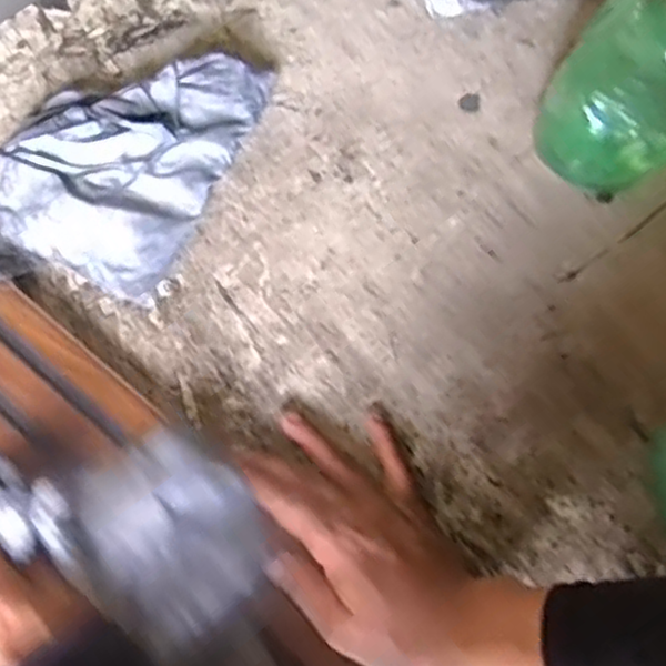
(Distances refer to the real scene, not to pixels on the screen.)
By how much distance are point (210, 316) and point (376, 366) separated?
0.369ft

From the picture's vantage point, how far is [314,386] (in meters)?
0.498

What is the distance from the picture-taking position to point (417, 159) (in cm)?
55.3

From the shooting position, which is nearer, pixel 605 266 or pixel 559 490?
pixel 559 490

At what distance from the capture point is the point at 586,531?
0.483 metres

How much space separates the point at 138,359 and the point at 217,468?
10.2 centimetres

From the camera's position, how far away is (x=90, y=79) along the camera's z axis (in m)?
0.561

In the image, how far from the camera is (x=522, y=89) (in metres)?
0.574

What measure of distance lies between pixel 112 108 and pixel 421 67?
0.227 metres

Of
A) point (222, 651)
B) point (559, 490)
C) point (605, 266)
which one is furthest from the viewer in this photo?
point (605, 266)

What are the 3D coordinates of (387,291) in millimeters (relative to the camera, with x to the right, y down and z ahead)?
(35, -28, 520)

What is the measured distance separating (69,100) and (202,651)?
1.201ft

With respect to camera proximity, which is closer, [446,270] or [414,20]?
[446,270]

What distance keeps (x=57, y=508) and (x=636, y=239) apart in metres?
0.405

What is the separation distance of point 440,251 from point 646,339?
14.2cm

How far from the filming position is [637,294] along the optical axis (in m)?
0.534

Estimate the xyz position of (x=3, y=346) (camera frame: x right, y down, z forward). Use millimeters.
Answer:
(-208, 9, 479)

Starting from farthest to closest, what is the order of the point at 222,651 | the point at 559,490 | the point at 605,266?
the point at 605,266, the point at 559,490, the point at 222,651

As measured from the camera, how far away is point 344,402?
49.6cm

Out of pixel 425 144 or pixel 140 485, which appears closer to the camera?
pixel 140 485

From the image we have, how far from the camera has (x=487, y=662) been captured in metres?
0.403

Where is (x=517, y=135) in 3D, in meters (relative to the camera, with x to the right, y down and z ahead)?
(0.128, -0.139, 0.558)

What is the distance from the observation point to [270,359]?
0.501m
